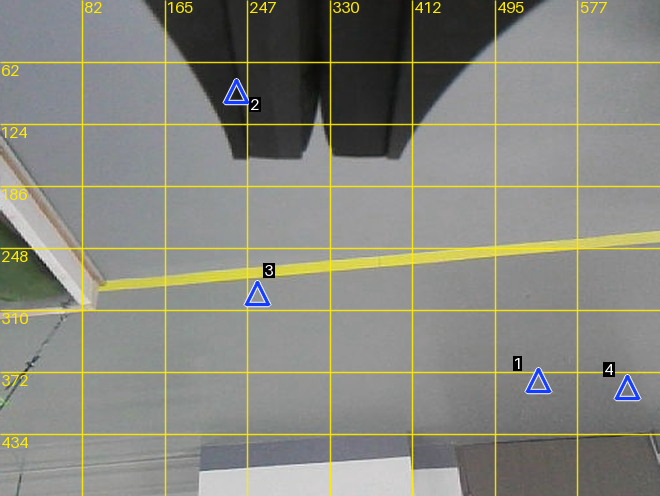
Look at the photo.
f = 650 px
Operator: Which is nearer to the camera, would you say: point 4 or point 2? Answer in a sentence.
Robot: Point 2 is closer.
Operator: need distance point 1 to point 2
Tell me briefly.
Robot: Estimated: 2.62 m.
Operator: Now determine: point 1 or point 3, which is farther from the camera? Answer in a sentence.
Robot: That's point 1.
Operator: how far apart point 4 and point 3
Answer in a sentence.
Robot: That's roughly 1.66 m.
